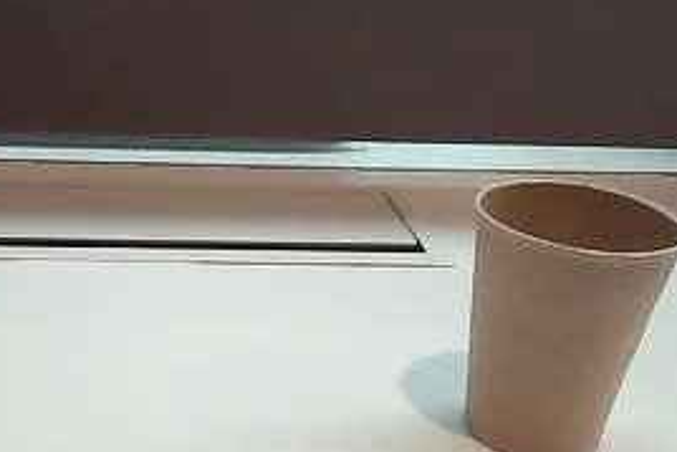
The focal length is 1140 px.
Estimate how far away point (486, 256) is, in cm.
40.7
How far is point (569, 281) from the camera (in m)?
0.39
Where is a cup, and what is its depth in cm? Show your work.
Pixel: (577, 261)
Endpoints: (470, 318), (644, 327)
Size in pixels = √((644 - 470)² + (327 - 318)²) = 174 px
Actual size ≈ 5.9 cm
Depth = focal length × actual size / size in pixels = 1140 × 5.9 / 174 = 38.7 cm
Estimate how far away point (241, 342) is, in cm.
51.5
